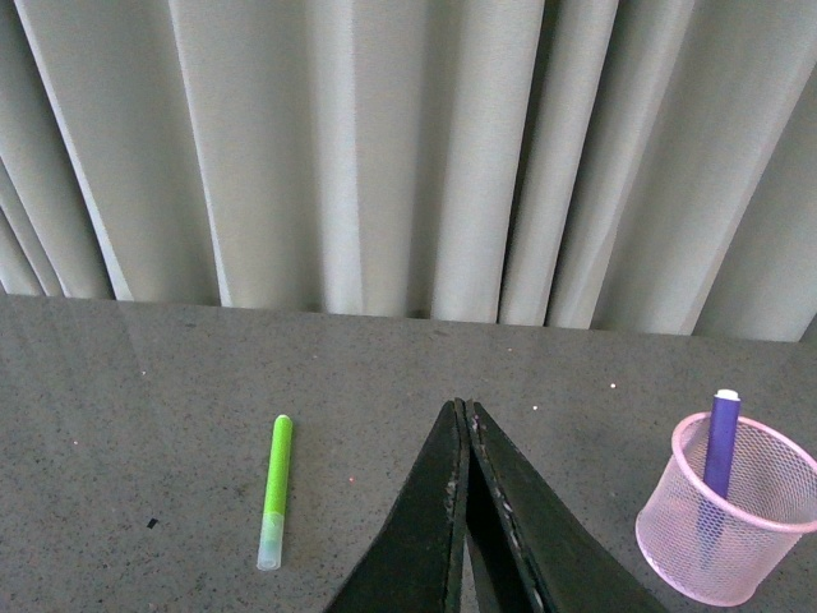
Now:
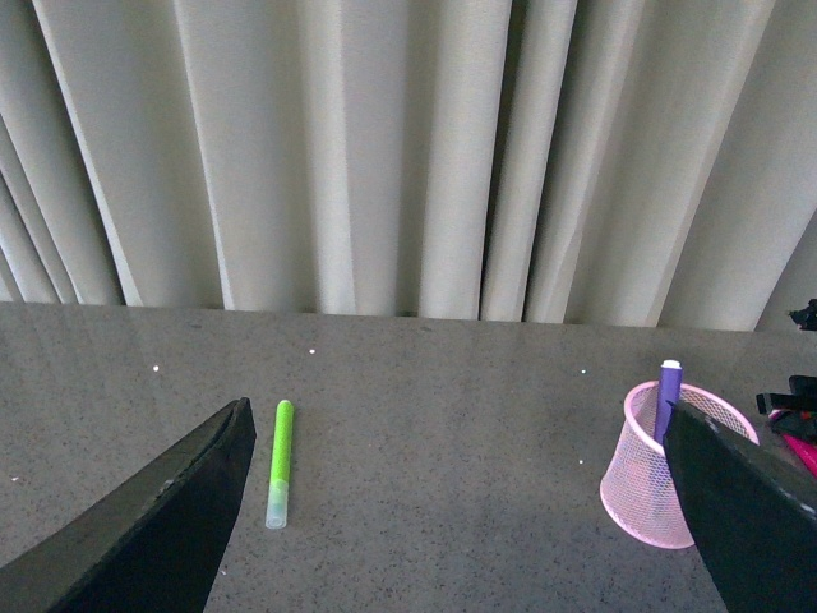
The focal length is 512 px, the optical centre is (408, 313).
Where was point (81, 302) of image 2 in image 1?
[67, 294]
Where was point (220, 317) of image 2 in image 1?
[216, 315]
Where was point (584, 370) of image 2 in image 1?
[613, 384]
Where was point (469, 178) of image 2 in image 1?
[492, 168]
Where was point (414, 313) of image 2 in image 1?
[427, 314]
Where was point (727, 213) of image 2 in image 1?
[778, 213]
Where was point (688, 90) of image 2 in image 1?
[748, 71]
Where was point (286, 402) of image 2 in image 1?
[284, 417]
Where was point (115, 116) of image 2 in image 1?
[98, 93]
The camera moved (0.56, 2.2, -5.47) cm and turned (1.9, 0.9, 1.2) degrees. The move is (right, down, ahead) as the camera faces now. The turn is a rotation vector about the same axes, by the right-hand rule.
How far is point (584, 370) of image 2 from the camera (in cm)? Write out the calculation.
In image 1: (613, 384)
Lens distortion: small
Corrected for the turn = (613, 384) rotated by (-1.9, -0.9, -1.2) degrees = (606, 397)
Shift in y = 397 − 370 = 27 px
Pixels from centre = 397 − 313 = 84 px
Depth = (focal length × move down − pixels from centre × move ahead) ÷ shift = (512 × 2.2 − 84 × (-5.47)) ÷ 27 = (1126.4 − (-459.48)) ÷ 27 = 1585.88 ÷ 27 = 58.7 cm
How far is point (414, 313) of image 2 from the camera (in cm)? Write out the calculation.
In image 1: (427, 314)
Lens distortion: small
Corrected for the turn = (427, 314) rotated by (-1.9, -0.9, -1.2) degrees = (419, 331)
Shift in y = 331 − 313 = 18 px
Pixels from centre = 331 − 313 = 18 px
Depth = (focal length × move down − pixels from centre × move ahead) ÷ shift = (512 × 2.2 − 18 × (-5.47)) ÷ 18 = (1126.4 − (-98.46)) ÷ 18 = 1224.86 ÷ 18 = 68.0 cm
